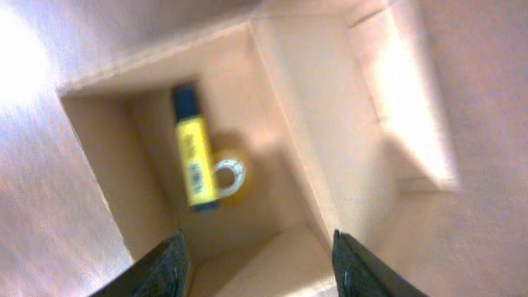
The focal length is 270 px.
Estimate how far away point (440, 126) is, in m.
0.292
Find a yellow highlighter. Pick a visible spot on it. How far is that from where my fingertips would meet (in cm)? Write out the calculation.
Where the fingertips would meet: pixel (261, 245), depth ≈ 9.5 cm
Yellow highlighter: pixel (191, 130), depth ≈ 25.2 cm
Forward = object depth - fingertip depth = 25.2 - 9.5 = 15.7 cm
Right of the fingertips ≈ -6.5 cm
Down from the fingertips ≈ -5.1 cm
Total distance = √(forward² + right² + down²) = √(15.7² + (-6.5)² + (-5.1)²) = 17.7 cm
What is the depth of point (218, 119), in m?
0.273
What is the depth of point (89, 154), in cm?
17.5
